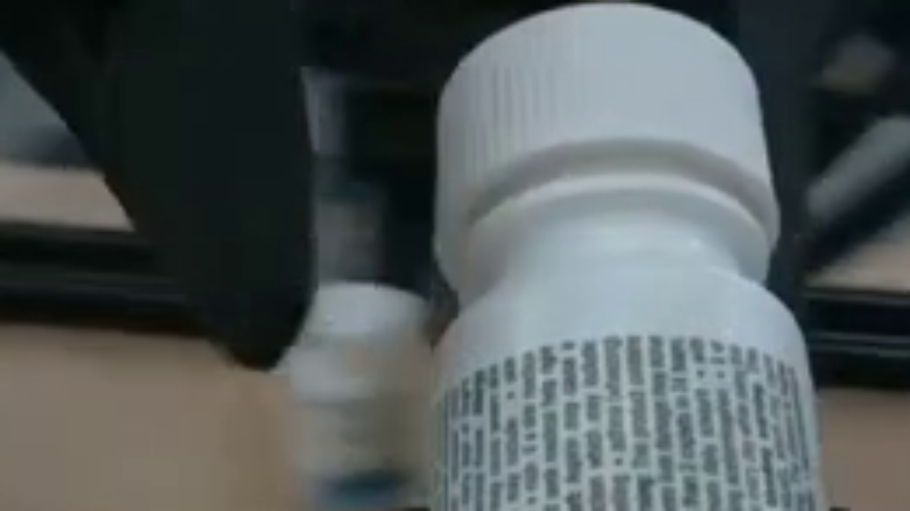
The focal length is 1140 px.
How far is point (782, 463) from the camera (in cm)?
9.1
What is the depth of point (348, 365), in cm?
41.4
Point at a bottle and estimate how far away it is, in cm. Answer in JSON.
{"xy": [628, 488], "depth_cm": 8.6}
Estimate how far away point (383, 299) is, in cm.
42.1
